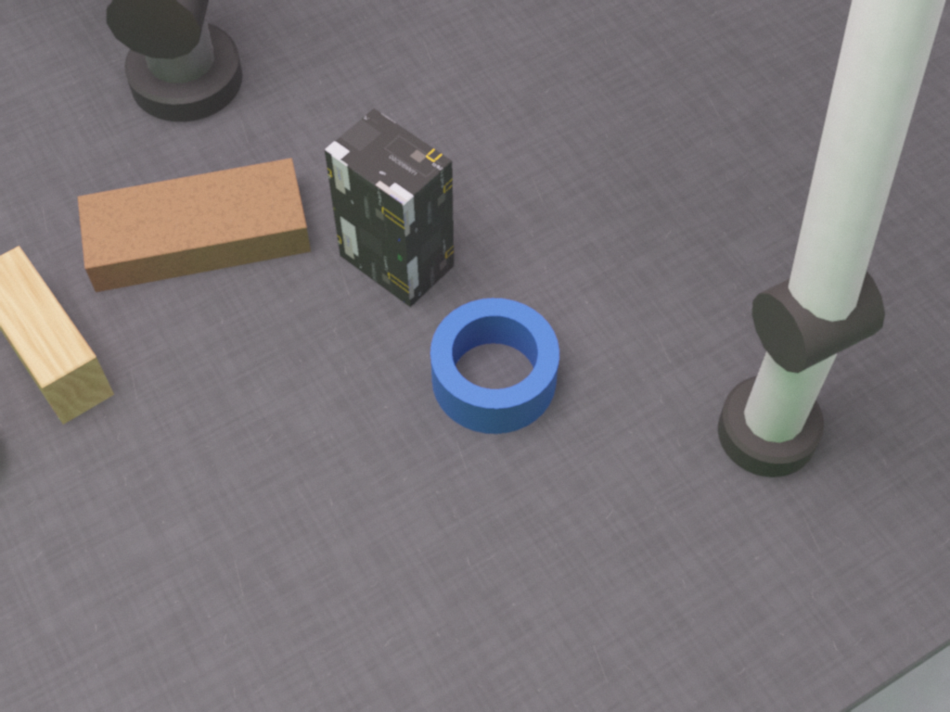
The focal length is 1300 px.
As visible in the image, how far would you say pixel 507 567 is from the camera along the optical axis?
108.9 cm

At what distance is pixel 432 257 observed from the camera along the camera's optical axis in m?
1.195

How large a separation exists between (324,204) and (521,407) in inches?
12.46

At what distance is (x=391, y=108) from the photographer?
1.350 metres

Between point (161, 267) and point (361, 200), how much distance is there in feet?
0.717

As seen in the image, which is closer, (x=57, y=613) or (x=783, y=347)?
(x=783, y=347)

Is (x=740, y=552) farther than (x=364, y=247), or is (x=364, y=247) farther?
(x=364, y=247)

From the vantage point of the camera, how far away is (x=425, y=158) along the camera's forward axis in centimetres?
111.2

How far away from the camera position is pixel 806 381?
102.2cm

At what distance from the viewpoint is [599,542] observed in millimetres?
1101

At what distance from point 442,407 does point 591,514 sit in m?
0.163

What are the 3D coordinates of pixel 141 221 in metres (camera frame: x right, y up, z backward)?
(-0.314, 0.127, -1.223)

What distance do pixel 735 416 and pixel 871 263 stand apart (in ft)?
0.806

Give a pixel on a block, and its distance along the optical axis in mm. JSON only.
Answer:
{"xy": [48, 340], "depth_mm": 1122}

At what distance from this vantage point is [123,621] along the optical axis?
41.89 inches

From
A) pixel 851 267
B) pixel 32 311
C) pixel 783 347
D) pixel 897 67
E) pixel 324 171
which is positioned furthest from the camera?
pixel 324 171

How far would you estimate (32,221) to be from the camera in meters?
1.273

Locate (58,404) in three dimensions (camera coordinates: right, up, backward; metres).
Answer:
(-0.362, -0.042, -1.131)
